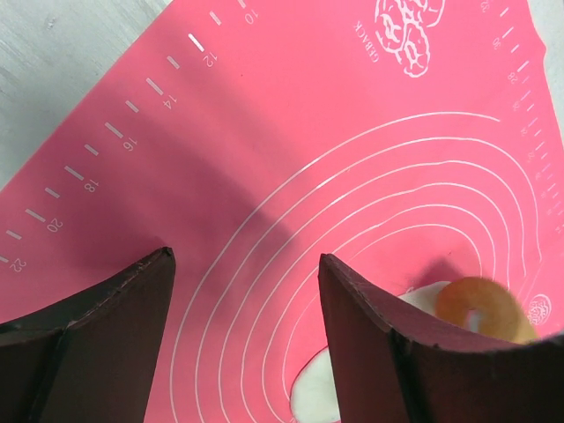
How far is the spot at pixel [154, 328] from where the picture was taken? Roughly 12.3 cm.
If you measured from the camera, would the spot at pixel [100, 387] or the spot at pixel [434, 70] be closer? The spot at pixel [100, 387].
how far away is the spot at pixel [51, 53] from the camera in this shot Roughly 10.6 cm.
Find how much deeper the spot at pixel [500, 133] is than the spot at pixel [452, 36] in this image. Roughly 3.9 cm.
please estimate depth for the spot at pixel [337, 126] Roughly 15.9 cm.
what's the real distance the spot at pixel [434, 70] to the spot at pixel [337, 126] Roughly 5.0 cm.
